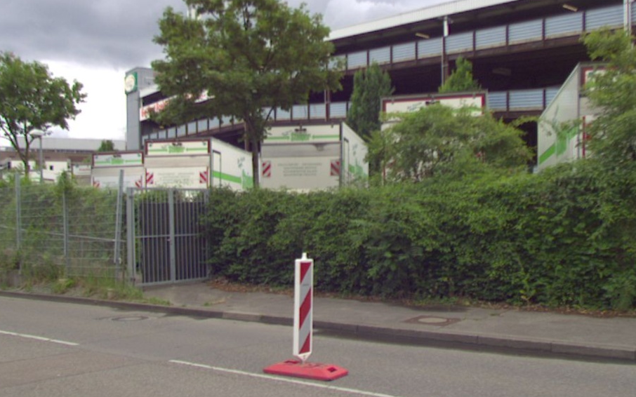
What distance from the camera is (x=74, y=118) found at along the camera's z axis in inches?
1144

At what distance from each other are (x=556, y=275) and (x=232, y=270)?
7.52 m

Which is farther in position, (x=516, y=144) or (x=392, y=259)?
(x=516, y=144)

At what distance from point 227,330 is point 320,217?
4872 mm

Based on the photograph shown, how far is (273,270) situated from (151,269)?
2796 mm

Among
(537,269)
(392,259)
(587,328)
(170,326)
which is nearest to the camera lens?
(587,328)

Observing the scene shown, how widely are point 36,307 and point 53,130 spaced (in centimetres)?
1666

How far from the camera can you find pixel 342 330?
438 inches

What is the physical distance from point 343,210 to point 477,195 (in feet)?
8.98

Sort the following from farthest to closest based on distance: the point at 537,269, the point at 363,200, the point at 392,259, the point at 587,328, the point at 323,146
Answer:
1. the point at 323,146
2. the point at 363,200
3. the point at 392,259
4. the point at 537,269
5. the point at 587,328

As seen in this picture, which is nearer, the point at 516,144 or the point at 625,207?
the point at 625,207

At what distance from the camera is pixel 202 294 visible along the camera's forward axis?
14.8 meters

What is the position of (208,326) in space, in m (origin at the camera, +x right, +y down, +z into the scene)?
(-1.75, 1.99, 11.03)

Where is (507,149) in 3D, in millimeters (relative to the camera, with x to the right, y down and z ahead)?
(3814, -960, 14680)

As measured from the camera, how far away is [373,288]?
47.1ft

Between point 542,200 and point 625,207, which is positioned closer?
point 625,207

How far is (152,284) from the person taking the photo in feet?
53.0

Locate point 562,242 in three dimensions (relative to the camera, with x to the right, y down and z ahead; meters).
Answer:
(4.16, 0.74, 12.37)

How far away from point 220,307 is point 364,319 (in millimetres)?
3168

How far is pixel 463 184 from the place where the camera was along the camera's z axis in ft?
43.6

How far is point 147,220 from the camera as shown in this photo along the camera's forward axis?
1571cm

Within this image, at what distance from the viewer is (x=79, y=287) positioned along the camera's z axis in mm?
15997

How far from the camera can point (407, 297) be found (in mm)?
13680
